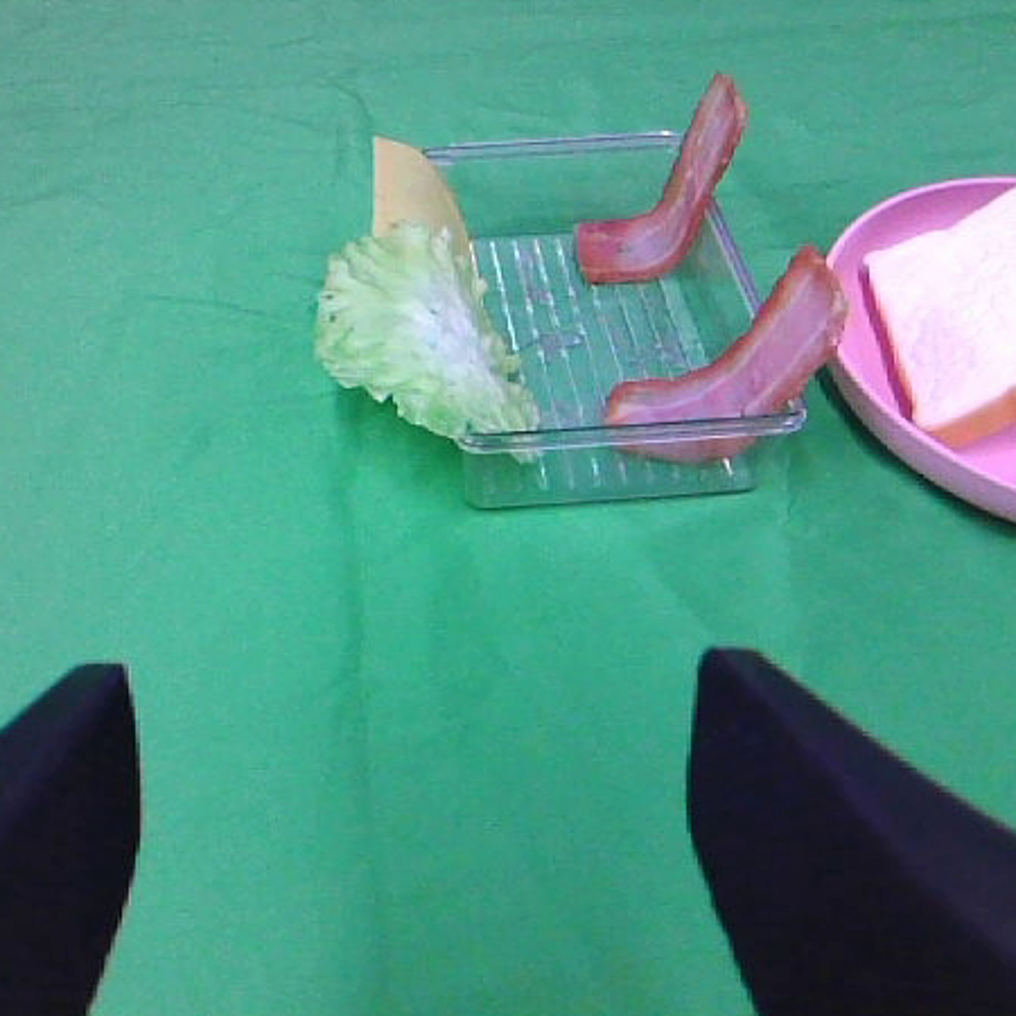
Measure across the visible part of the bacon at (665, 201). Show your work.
True span ≈ 10.2 cm
Edges: (594, 281), (746, 114)
Span in the image = √((746 - 594)² + (281 - 114)²) = 226 px
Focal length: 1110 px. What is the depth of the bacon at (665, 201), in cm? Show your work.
Depth = focal length · true span / span in the image = 1110 · 10.2 / 226 = 50.1 cm
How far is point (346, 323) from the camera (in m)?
0.437
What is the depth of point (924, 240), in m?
0.520
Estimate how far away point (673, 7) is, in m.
0.719
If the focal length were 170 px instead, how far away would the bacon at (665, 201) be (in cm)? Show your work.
Depth = focal length · true span / span in the image = 170 · 10.2 / 226 = 7.7 cm
